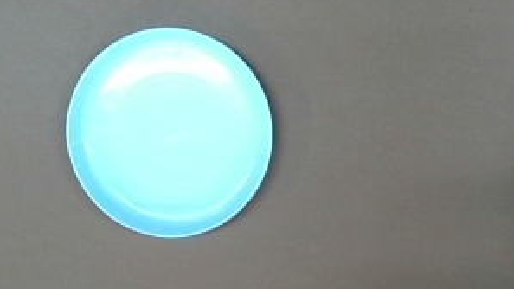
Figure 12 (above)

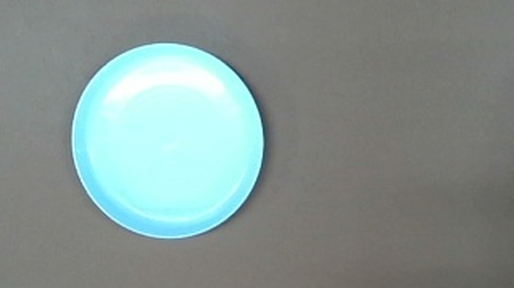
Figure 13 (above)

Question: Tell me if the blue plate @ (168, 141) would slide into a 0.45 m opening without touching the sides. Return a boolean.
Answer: True

